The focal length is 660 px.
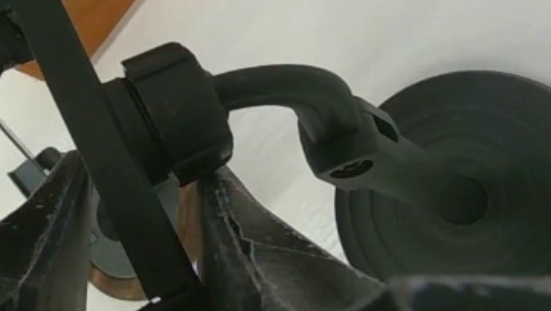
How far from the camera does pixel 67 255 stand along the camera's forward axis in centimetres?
8.9

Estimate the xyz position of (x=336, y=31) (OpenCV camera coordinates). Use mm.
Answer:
(30, -63, 338)

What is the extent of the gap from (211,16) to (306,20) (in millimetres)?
60

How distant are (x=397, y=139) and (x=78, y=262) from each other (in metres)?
0.10

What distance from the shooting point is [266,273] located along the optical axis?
8.1cm

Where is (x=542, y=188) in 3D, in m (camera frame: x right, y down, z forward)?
(0.099, 0.011, 0.274)

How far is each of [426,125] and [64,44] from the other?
208 mm

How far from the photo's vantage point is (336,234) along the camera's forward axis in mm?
320

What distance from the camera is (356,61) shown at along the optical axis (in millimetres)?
330

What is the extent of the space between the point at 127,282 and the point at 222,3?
16.5cm

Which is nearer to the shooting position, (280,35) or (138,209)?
(138,209)

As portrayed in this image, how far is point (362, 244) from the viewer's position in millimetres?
303

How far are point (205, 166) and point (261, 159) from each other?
0.727 feet

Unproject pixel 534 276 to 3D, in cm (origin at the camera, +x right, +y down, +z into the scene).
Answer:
(9.5, 4.4, 27.4)

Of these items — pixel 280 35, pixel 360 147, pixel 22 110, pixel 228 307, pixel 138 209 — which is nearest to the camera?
pixel 228 307

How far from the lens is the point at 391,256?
0.29m

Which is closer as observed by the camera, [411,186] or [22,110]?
[411,186]

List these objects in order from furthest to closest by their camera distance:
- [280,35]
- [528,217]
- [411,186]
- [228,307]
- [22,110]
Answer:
[22,110] > [280,35] > [528,217] > [411,186] > [228,307]

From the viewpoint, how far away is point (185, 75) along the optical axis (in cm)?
11.8

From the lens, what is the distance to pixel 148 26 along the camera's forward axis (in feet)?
1.29

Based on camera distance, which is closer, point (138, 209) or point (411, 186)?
point (138, 209)

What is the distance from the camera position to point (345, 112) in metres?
0.15

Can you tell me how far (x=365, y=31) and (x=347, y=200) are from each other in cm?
8.5
